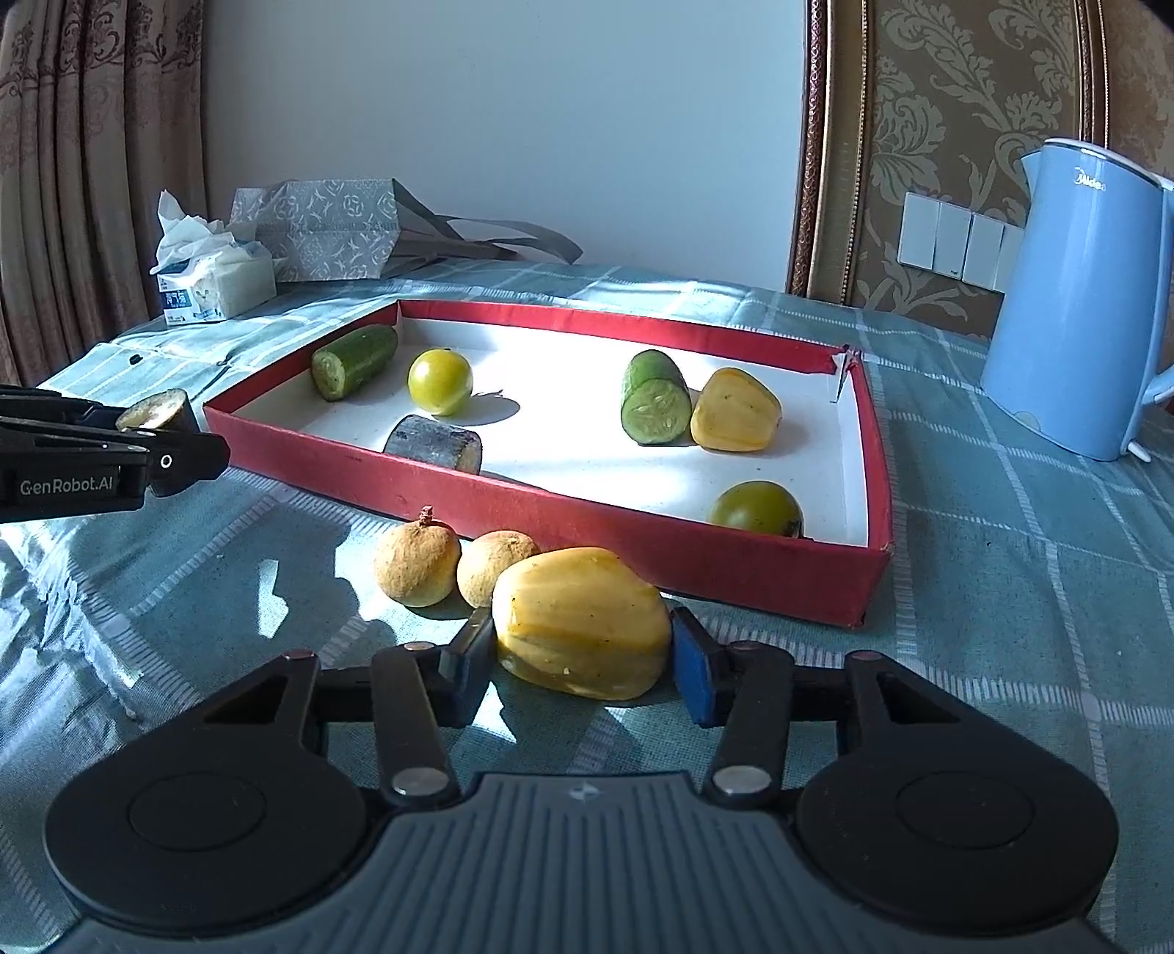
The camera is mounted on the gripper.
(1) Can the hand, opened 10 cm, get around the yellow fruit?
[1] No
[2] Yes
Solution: [2]
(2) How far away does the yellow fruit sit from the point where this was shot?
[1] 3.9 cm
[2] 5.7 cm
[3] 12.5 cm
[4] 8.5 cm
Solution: [3]
